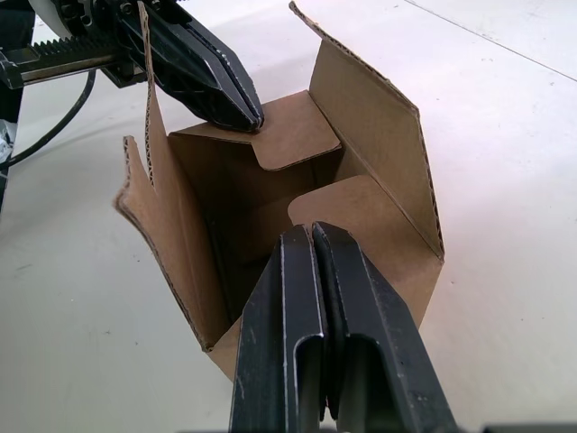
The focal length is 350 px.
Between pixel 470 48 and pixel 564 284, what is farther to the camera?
pixel 470 48

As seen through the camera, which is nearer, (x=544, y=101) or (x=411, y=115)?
(x=411, y=115)

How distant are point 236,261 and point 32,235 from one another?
13.7 centimetres

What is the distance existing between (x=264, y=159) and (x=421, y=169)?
0.06m

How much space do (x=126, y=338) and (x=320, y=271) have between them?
0.12m

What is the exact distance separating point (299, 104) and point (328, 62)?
0.02 m

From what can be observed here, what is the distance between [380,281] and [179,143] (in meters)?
0.11

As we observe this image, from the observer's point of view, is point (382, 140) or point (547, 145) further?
point (547, 145)

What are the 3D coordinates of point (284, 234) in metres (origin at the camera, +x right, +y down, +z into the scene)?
(-0.001, 0.005, 0.085)

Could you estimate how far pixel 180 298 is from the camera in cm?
8.2

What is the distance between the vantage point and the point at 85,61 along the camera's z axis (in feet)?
0.48

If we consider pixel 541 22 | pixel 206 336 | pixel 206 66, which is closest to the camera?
pixel 206 336

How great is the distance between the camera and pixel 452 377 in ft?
0.42

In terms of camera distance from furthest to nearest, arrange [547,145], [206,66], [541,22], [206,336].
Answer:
1. [541,22]
2. [547,145]
3. [206,66]
4. [206,336]

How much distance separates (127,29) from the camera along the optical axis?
0.466 feet

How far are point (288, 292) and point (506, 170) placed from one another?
0.17 metres

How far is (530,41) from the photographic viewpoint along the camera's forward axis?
242mm

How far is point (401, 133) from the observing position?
10.5 centimetres

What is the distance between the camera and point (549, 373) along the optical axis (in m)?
0.12

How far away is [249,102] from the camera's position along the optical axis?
0.14 meters

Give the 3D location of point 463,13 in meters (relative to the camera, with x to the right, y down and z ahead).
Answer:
(0.140, -0.158, 0.277)

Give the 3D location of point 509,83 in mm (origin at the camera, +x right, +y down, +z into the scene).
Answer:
(141, -82, 220)

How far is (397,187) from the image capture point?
0.375 feet
